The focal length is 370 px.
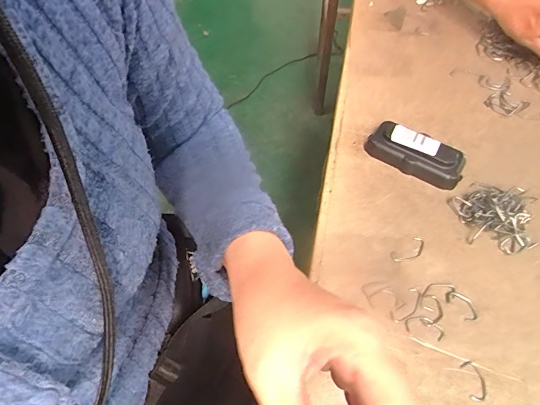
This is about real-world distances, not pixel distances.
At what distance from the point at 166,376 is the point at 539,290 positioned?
0.351 metres

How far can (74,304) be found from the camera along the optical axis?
0.542 ft

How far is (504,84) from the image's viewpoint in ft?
1.681

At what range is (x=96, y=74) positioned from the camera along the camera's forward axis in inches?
6.77

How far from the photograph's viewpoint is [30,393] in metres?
0.154

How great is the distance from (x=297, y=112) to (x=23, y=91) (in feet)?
5.179

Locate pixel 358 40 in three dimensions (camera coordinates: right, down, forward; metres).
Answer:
(0.136, -0.248, 0.565)

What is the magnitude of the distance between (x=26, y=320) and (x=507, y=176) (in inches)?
18.41

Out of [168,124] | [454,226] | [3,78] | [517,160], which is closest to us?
[3,78]

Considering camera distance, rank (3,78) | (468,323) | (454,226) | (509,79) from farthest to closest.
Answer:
(509,79), (454,226), (468,323), (3,78)

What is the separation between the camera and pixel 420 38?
56.0cm

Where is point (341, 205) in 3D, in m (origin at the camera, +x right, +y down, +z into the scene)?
(0.079, 0.003, 0.406)

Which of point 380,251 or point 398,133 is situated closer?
point 380,251

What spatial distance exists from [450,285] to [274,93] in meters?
1.542

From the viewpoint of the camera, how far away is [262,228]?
0.235m

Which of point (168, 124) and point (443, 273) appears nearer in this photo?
point (168, 124)

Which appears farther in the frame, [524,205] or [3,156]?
[524,205]

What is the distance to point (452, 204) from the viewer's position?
0.405m

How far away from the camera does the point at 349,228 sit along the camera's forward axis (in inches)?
15.42

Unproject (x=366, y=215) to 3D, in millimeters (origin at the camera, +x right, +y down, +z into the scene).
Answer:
(104, 14, 398)

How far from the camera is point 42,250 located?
5.97 inches

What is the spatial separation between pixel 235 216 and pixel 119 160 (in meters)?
0.085

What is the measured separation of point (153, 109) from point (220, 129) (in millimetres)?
73
